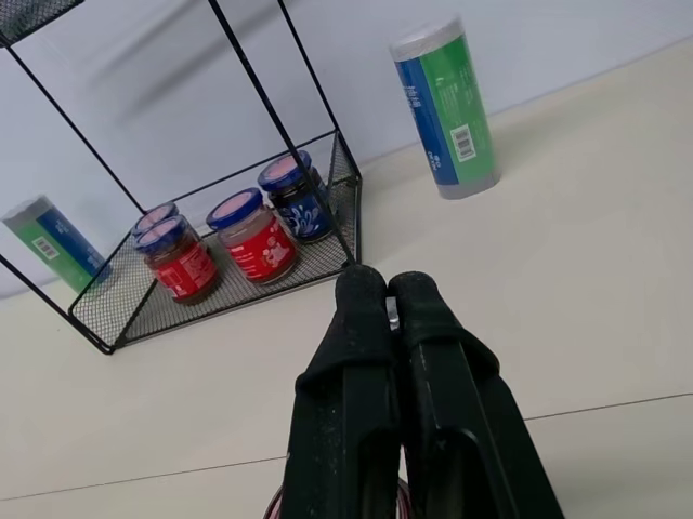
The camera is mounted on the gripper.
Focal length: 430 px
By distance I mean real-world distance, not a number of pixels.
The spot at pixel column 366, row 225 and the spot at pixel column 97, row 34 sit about 396 mm from each other.
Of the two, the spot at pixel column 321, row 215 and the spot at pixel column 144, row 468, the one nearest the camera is the spot at pixel column 144, row 468.
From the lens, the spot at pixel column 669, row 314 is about 234 mm away.
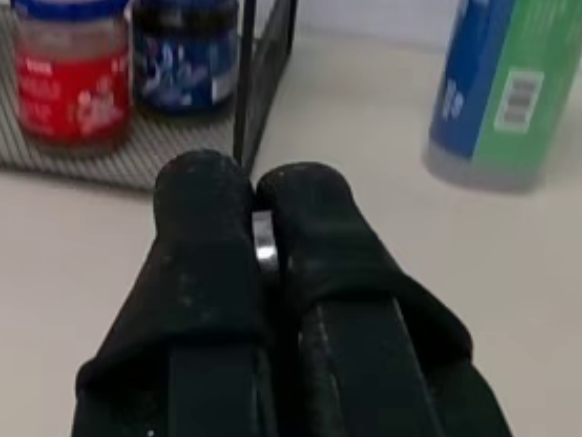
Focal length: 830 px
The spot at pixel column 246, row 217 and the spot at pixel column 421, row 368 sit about 28 mm from each other.
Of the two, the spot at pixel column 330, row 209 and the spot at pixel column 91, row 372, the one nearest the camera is the spot at pixel column 91, row 372.
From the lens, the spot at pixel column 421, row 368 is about 67 mm away.
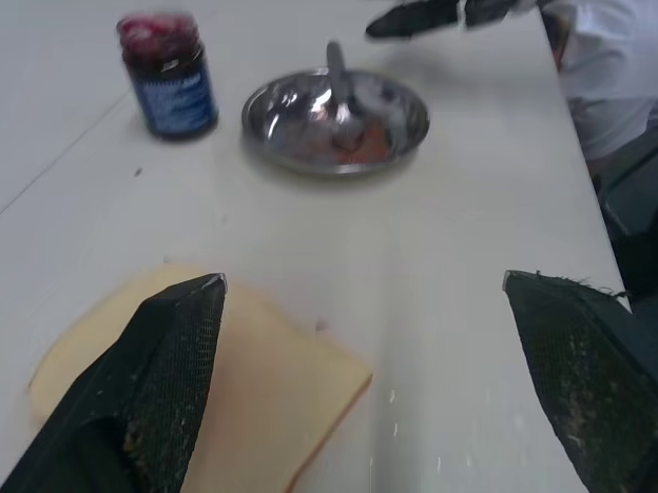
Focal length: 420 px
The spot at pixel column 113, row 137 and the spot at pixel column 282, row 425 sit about 268 mm from each other.
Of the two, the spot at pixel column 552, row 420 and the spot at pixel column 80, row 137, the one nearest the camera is the spot at pixel column 552, row 420.
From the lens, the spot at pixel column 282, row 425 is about 179 mm away.
